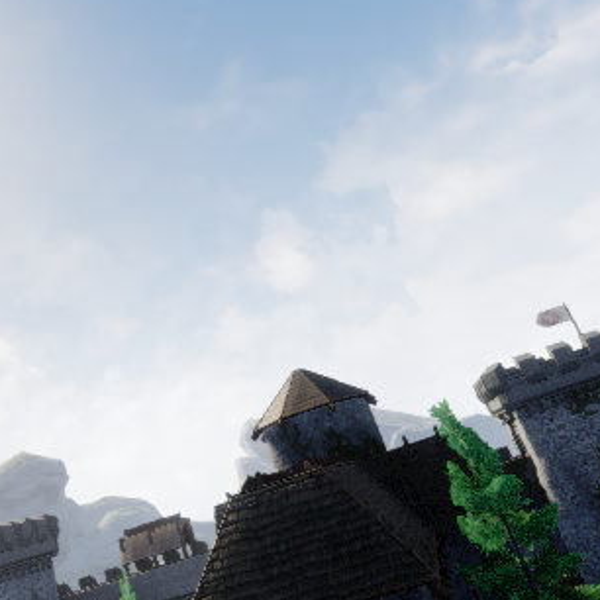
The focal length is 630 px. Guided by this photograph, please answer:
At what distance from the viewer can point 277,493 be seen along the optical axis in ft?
65.5

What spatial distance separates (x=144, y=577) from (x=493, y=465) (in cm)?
4738

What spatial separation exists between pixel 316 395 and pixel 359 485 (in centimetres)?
888

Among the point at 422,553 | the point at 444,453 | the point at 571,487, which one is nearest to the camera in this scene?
the point at 422,553

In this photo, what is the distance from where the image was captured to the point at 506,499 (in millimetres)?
19998

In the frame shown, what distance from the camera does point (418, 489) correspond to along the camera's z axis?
29.9 metres

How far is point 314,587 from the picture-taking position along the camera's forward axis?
1782cm

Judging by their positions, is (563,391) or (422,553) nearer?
(422,553)

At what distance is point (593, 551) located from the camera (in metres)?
50.7

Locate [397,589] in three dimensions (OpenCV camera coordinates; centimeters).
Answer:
(205, 695, 1721)

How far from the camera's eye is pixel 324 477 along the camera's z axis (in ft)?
65.2

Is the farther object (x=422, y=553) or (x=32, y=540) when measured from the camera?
(x=32, y=540)

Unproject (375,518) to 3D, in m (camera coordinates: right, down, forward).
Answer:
(1.71, 5.74, 18.54)

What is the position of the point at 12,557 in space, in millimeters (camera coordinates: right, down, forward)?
(-23666, 20631, 49963)

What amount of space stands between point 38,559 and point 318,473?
144 feet

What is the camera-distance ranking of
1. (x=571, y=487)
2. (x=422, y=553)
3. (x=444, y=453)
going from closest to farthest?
1. (x=422, y=553)
2. (x=444, y=453)
3. (x=571, y=487)

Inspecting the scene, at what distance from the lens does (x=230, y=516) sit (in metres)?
19.9

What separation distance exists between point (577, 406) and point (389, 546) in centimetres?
3986

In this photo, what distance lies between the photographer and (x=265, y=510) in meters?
19.7

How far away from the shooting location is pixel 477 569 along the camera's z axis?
67.8ft

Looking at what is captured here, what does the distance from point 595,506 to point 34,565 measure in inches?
1728

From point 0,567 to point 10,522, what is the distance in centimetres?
414
